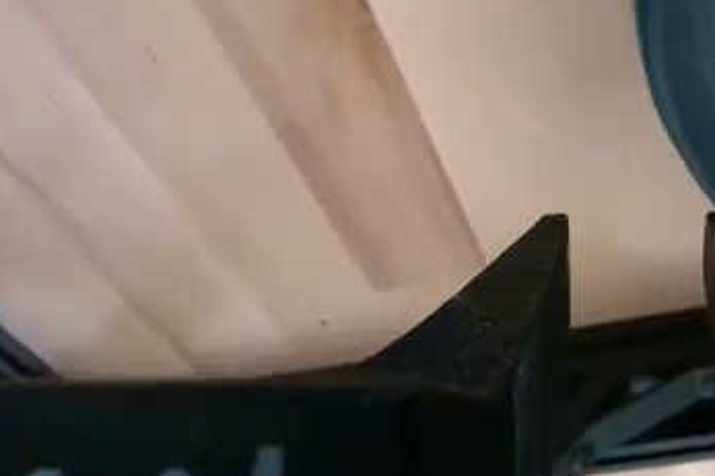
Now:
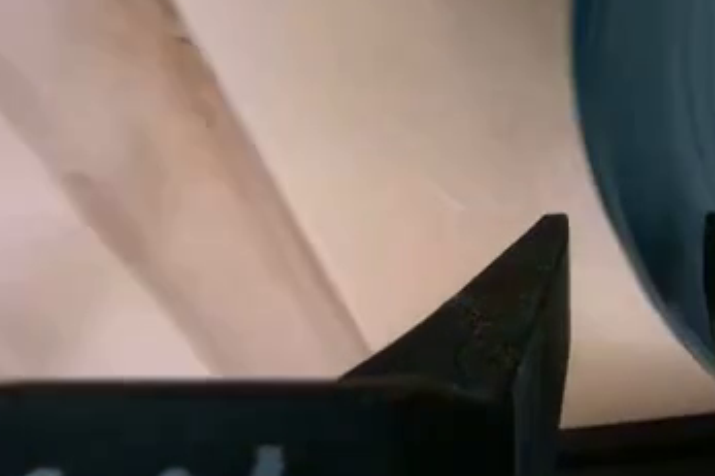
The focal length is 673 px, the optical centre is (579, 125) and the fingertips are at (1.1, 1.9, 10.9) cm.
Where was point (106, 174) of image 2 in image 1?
[308, 122]
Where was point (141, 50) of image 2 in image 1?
[342, 34]
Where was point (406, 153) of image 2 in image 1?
[516, 97]
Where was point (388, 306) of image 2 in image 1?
[496, 213]
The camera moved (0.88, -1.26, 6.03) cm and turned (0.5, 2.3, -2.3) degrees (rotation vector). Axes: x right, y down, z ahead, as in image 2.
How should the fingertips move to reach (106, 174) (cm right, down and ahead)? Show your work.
In image 1: (308, 122)
Lens distortion: small
Corrected for the turn = (308, 122) rotated by (-0.5, -2.3, 2.3) degrees = (276, 116)
Disparity in x = 276 - 106 = 170 px
Pixels from centre = 276 - 579 = -303 px
Depth = (focal length * move right - pixels from centre * move ahead) / disparity = (673 * 0.88 - (-303) * 6.03) / 170 = (592.24 - (-1827.09)) / 170 = 2419.33 / 170 = 14.2 cm
Right of the camera = (x - centre x) * depth / focal length = (106 - 579) * 14.2 / 673 = -10.0 cm
Down from the camera = (y - centre y) * depth / focal length = (174 - 125) * 14.2 / 673 = 1.0 cm
Offset = (right, down, depth) - fingertips = (-10.0, 1.0, 14.2) - (1.1, 1.9, 10.9) = (-11.1, -0.9, 3.3) cm
Between the fingers? no
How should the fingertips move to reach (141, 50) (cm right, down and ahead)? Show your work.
In image 1: (342, 34)
Lens distortion: small
Corrected for the turn = (342, 34) rotated by (-0.5, -2.3, 2.3) degrees = (315, 29)
Disparity in x = 315 - 141 = 174 px
Pixels from centre = 315 - 579 = -264 px
Depth = (focal length * move right - pixels from centre * move ahead) / disparity = (673 * 0.88 - (-264) * 6.03) / 174 = (592.24 - (-1591.92)) / 174 = 2184.16 / 174 = 12.6 cm
Right of the camera = (x - centre x) * depth / focal length = (141 - 579) * 12.6 / 673 = -8.2 cm
Down from the camera = (y - centre y) * depth / focal length = (50 - 125) * 12.6 / 673 = -1.4 cm
Offset = (right, down, depth) - fingertips = (-8.2, -1.4, 12.6) - (1.1, 1.9, 10.9) = (-9.3, -3.3, 1.7) cm
Between the fingers? no
